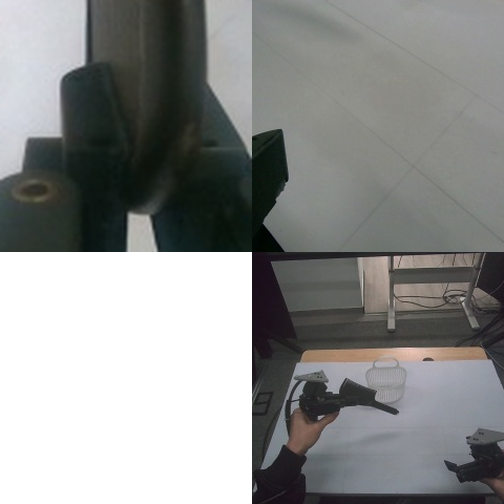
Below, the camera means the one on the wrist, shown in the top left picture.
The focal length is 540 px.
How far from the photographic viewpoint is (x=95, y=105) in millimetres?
103

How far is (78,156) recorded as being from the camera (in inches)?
3.44

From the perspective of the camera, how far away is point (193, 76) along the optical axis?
76 millimetres

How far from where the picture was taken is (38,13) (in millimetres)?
445

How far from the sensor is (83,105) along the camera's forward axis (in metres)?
0.103

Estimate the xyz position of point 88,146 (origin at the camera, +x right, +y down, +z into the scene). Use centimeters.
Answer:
(-0.6, 0.3, 8.8)

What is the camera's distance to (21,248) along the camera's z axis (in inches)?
2.67

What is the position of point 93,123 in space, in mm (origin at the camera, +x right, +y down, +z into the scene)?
(-6, 0, 96)

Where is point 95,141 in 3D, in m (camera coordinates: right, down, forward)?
(-0.005, 0.003, 0.090)

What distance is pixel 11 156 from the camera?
13.41 inches

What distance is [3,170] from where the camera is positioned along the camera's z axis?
1.086 feet

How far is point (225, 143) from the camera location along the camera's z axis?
0.303ft
